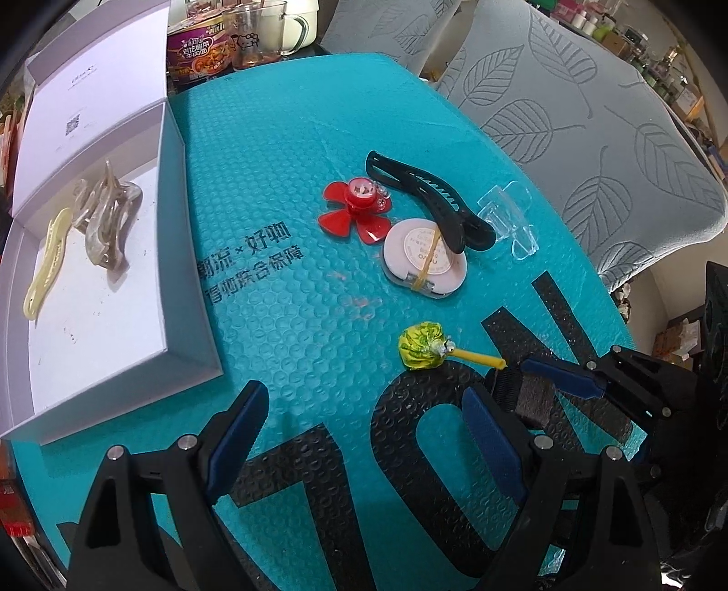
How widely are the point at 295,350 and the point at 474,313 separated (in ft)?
0.367

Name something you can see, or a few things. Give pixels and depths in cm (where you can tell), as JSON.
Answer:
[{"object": "red propeller", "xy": [357, 213], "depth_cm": 17.3}, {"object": "round white case", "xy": [420, 257], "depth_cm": 16.1}, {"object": "pale yellow hair clip", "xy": [45, 268]}, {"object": "black hair clip", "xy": [446, 215], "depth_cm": 16.1}]

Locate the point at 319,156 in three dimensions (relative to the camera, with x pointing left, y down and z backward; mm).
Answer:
(34, -120, -196)

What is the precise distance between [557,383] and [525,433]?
0.281 ft

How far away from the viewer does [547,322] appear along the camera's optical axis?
0.569 ft

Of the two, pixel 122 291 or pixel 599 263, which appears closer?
pixel 122 291

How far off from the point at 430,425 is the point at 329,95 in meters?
0.301

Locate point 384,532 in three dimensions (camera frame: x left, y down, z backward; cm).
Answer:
(-1.2, 12.5, -11.8)

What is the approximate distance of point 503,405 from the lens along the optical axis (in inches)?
5.08

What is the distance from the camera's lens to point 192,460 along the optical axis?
63 millimetres

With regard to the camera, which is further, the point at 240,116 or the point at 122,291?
the point at 240,116

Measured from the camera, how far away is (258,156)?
19.0 centimetres

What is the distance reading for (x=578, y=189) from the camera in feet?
0.813

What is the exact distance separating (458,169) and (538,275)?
0.364 feet

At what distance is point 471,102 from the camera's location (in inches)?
11.80

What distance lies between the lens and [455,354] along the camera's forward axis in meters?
0.137

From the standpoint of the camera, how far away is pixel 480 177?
20.8cm

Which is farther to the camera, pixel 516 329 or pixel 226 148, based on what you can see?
pixel 226 148
